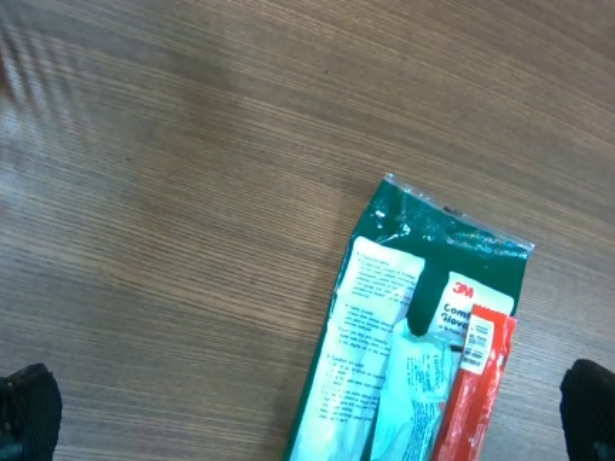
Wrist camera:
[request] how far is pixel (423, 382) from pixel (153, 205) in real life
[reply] 196 millimetres.
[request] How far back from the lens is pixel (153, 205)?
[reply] 283 millimetres.
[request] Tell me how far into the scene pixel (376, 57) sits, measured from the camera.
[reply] 323 millimetres.
